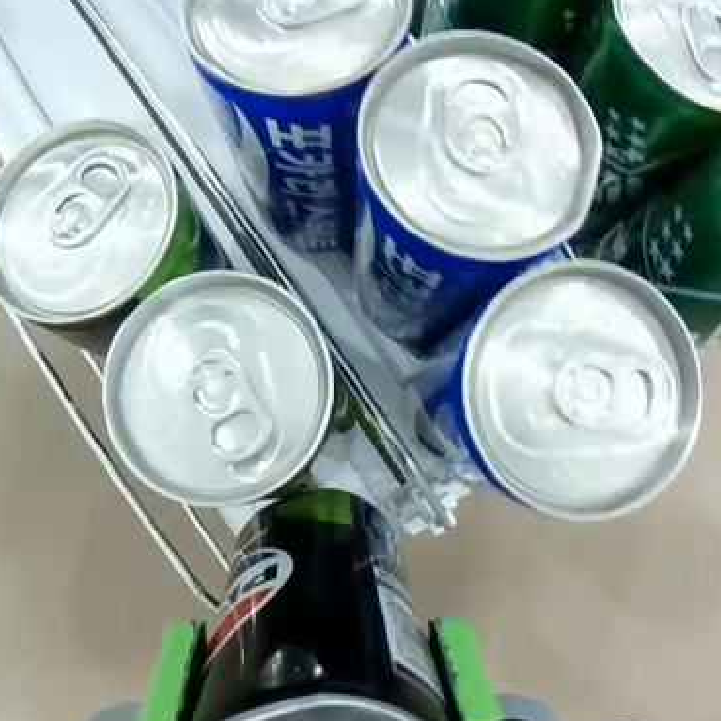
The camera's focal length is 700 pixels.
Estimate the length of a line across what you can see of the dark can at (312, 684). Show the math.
Physical size ~ 4.2 cm
Opposite edges: (202, 684), (438, 684)
Size in pixels = 438 - 202 = 236 px
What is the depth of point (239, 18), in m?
0.138
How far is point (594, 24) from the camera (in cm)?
14.7
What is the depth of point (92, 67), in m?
0.274
